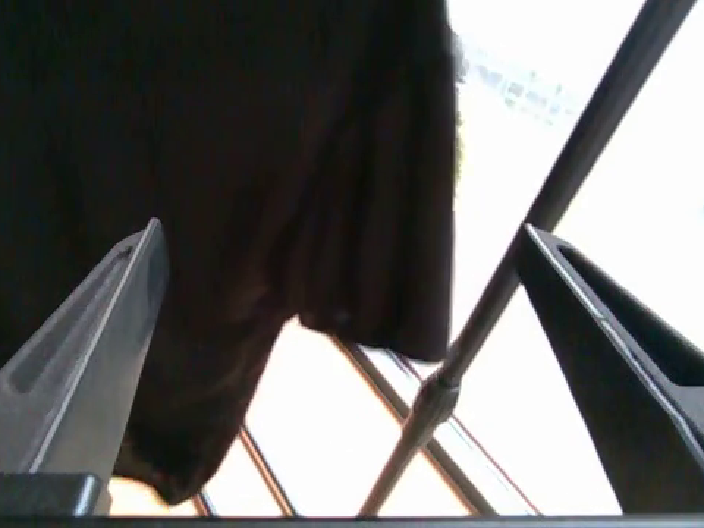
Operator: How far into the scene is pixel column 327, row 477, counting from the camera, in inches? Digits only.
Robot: 43.3
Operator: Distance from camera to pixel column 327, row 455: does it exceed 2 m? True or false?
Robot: false
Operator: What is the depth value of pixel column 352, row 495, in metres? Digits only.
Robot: 1.081
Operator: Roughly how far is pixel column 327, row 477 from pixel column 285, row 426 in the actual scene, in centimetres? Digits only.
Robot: 16.0
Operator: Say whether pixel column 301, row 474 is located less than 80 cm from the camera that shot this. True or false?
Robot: false
